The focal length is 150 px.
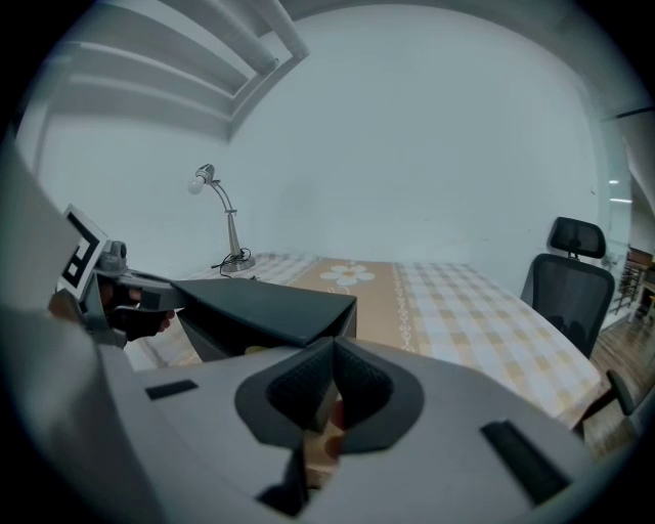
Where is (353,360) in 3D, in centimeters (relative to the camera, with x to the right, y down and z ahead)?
(1.2, 5.6, 7.7)

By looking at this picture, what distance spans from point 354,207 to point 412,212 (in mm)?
237

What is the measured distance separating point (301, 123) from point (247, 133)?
0.345 m

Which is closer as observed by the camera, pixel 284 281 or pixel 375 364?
pixel 375 364

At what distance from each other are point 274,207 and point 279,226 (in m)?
0.101

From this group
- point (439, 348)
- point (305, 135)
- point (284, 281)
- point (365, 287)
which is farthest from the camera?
point (305, 135)

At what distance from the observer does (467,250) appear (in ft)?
1.725

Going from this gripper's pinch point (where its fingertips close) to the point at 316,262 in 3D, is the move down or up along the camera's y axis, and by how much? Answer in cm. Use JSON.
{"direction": "up", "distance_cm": 4.5}

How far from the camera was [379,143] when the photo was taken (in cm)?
51.5

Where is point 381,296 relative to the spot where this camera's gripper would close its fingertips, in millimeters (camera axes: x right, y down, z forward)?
(127, 34, 254)

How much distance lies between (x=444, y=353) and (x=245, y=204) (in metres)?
0.980

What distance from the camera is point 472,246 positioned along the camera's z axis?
514 millimetres

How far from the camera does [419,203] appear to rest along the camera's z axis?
53.9cm

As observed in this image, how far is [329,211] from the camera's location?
64.8 centimetres

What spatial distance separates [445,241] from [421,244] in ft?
0.349

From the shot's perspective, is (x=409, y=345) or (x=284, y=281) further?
(x=284, y=281)

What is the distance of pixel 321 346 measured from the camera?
0.292 feet

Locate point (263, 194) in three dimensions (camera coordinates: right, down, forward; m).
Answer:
(-0.351, -0.336, 0.713)

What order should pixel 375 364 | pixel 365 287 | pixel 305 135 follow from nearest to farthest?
pixel 375 364
pixel 365 287
pixel 305 135

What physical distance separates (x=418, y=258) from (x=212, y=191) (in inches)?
42.56

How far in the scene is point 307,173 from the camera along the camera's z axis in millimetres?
627

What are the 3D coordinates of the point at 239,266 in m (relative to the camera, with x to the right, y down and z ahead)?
(-0.385, 0.025, 0.586)

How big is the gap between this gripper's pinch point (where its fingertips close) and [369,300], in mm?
261

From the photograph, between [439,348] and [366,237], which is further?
[366,237]

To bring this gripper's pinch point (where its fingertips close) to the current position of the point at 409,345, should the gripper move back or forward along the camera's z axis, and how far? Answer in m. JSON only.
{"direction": "forward", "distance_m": 0.101}

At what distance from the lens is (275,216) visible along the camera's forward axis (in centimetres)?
72.5

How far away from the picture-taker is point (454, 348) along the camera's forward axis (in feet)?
0.597
